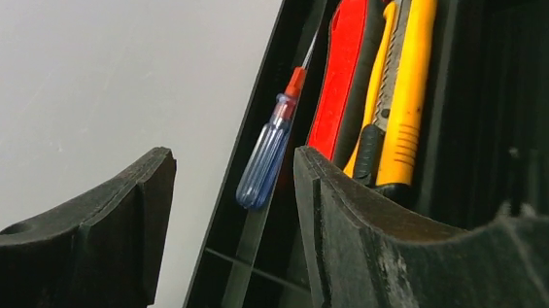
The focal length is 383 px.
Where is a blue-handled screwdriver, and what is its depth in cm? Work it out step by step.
Pixel: (266, 154)
Edge pixels: (246, 208), (315, 36)
Span in pixels = sqrt((315 - 246)^2 + (208 - 36)^2) = 185 px
Actual span ≈ 12.7 cm
Distance from the camera = focal length * actual span / span in pixels = 383 * 12.7 / 185 = 26.3 cm
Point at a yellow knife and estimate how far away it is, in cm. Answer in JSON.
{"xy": [402, 87], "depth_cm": 18.3}
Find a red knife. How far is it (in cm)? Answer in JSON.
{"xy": [349, 76], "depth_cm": 21.4}
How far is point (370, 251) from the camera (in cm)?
6.0
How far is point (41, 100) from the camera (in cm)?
44.5
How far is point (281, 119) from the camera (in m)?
0.264
